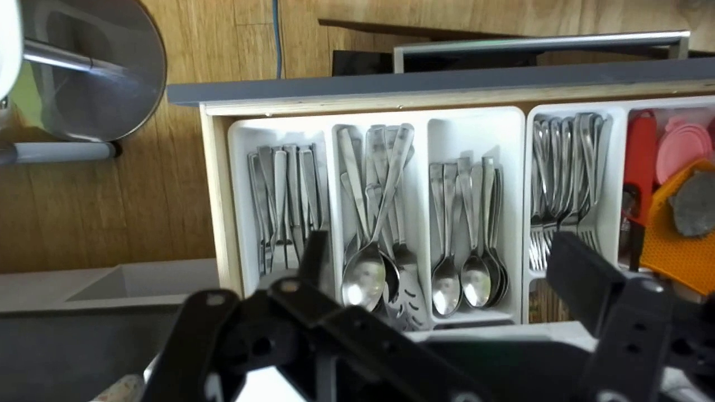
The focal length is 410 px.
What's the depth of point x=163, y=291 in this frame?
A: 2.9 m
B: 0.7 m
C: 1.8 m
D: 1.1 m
D

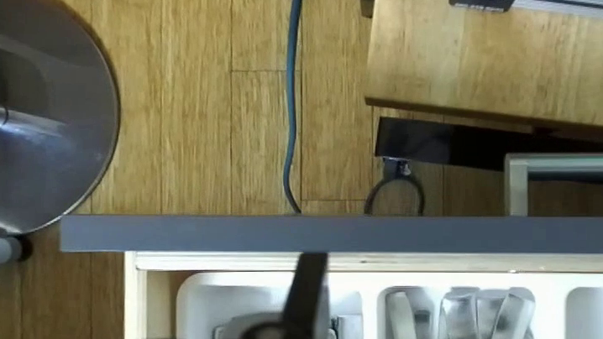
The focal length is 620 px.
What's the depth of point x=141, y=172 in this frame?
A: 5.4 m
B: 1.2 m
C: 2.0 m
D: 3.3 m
B

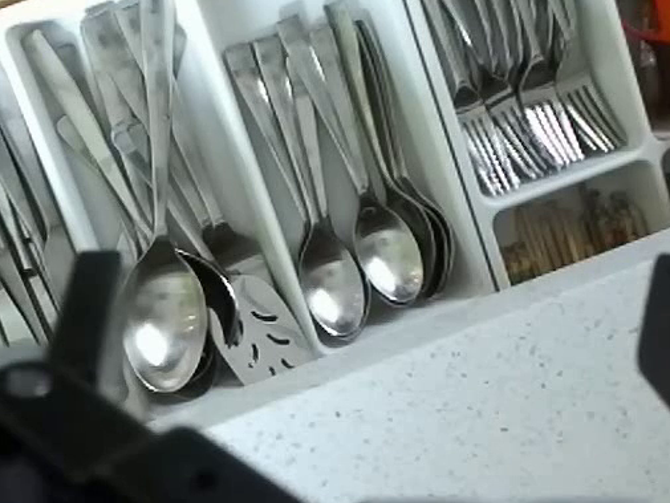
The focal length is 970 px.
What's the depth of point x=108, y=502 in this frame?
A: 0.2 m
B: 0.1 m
B

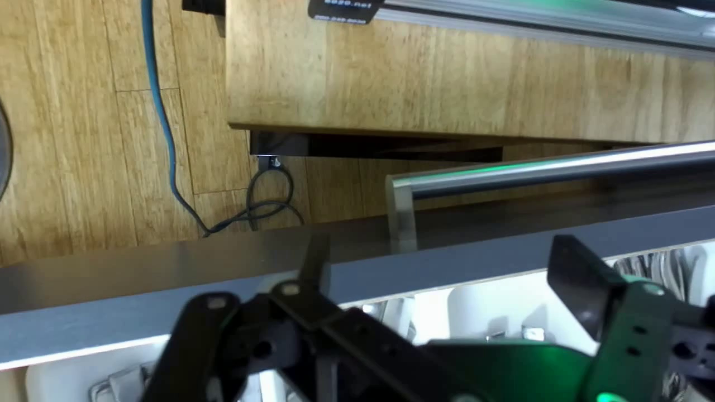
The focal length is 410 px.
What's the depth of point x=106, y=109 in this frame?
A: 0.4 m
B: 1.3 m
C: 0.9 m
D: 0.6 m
C

